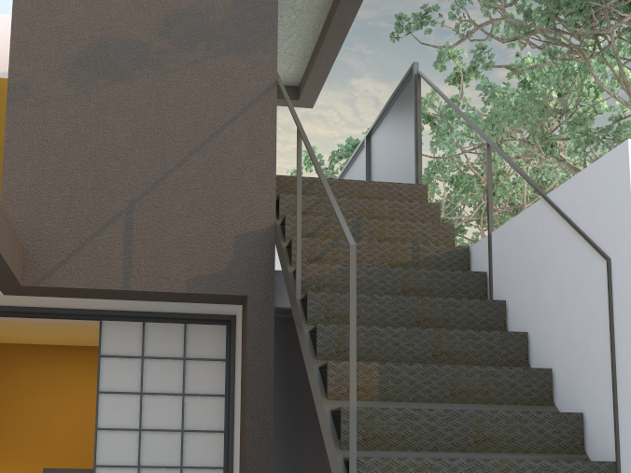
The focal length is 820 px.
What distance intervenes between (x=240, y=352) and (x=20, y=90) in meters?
2.22

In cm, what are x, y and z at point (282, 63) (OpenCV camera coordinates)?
(-36, -182, 915)

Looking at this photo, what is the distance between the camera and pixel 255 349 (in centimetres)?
520

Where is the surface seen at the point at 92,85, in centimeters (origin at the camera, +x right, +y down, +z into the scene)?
(-145, -98, 547)

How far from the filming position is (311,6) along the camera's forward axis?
26.7ft

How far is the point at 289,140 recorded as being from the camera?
62.0ft

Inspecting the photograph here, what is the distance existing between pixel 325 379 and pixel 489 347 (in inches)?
34.8

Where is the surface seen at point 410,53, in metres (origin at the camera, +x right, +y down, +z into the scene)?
(2.09, -4.03, 19.43)

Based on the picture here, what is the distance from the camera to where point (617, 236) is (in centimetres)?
361

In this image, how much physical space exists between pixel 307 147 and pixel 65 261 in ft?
5.74

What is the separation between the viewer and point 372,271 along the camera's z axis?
4.74 meters

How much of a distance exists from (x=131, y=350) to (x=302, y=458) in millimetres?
1460

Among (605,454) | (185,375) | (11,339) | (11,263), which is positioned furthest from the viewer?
(11,339)

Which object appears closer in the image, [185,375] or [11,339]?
[185,375]

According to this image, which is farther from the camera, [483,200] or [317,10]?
[483,200]

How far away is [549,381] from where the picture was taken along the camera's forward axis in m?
3.99

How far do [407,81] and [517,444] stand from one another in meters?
3.83

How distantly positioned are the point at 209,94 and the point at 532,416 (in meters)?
3.10

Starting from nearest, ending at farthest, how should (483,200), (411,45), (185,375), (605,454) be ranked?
1. (605,454)
2. (185,375)
3. (483,200)
4. (411,45)

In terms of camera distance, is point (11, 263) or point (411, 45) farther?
point (411, 45)

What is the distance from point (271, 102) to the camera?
569cm

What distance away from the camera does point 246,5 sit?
230 inches

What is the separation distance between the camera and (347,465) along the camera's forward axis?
11.2 feet
